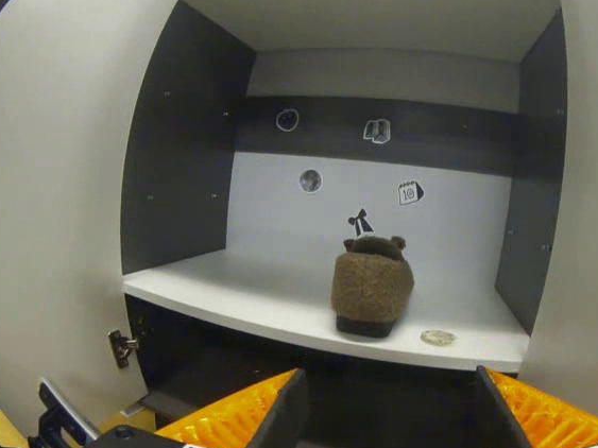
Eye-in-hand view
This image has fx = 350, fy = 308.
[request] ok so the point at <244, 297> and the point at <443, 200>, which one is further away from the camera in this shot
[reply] The point at <443, 200>
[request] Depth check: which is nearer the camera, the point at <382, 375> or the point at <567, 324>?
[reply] The point at <567, 324>
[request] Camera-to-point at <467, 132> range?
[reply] Roughly 0.472 m
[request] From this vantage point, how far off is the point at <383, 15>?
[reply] Roughly 0.392 m
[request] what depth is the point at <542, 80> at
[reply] Roughly 0.312 m
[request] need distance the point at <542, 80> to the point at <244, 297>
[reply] Roughly 0.487 m
